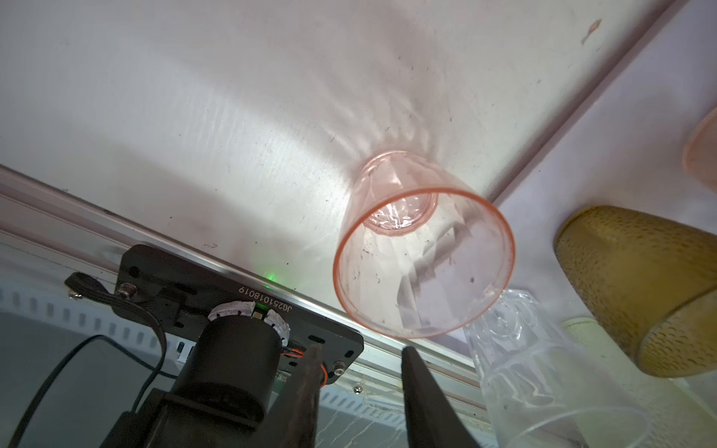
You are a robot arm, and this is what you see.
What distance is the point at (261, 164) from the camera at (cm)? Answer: Roughly 15.7 cm
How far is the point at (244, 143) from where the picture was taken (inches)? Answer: Roughly 5.9 in
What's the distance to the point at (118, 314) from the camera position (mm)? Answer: Roughly 191 mm
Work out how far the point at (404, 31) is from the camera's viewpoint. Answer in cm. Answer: Roughly 12.8 cm
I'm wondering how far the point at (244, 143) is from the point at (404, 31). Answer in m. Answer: Roughly 0.105 m
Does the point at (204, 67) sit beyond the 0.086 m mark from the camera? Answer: Yes
